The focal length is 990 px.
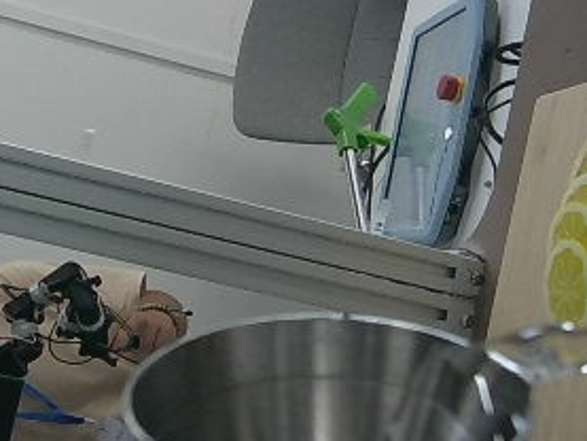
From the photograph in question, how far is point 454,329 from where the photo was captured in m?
0.73

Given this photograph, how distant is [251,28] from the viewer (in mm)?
2306

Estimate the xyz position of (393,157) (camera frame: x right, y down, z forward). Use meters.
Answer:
(0.130, -0.082, 1.294)

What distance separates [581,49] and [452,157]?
40.2 centimetres

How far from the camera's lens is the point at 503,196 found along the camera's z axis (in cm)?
74.6

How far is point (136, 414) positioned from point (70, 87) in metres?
2.53

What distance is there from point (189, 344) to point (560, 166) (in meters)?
0.48

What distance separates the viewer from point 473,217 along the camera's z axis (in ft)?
3.47

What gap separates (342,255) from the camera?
0.72 m

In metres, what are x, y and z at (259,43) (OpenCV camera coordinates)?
(-0.079, -0.413, 2.291)

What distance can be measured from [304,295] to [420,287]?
0.09m

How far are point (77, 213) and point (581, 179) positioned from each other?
334 millimetres

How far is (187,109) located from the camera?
106.15 inches

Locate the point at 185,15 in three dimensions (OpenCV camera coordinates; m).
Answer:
(-0.299, -0.566, 2.706)

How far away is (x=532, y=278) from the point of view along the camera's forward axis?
642mm

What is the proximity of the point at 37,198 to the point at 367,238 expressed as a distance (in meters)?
0.24

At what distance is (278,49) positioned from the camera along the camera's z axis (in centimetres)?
229.5

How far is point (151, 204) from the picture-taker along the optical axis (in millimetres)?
694
